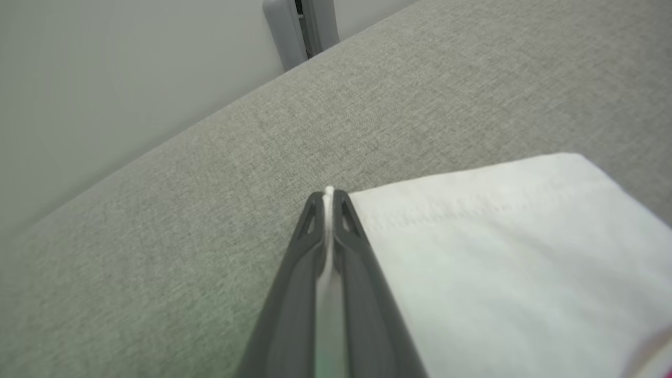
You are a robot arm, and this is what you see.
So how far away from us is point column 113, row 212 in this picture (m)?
About 0.105 meters.

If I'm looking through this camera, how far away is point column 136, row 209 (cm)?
About 10.4 centimeters.

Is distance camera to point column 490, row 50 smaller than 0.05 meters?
No.

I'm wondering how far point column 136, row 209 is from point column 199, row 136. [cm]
About 4.2 centimeters.

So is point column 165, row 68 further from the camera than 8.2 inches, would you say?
Yes.

